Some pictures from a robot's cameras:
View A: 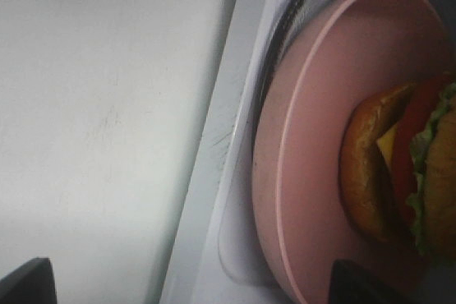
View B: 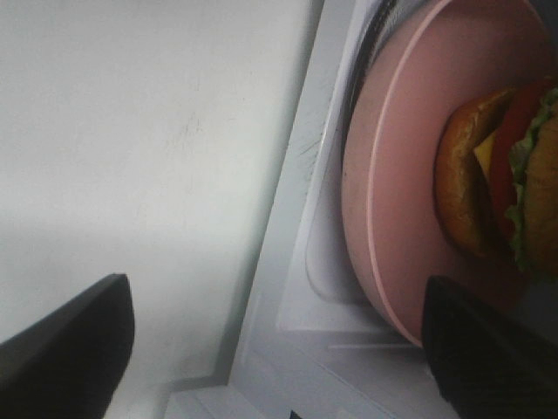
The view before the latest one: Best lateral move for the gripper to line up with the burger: right.
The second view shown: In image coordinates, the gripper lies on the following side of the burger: left.
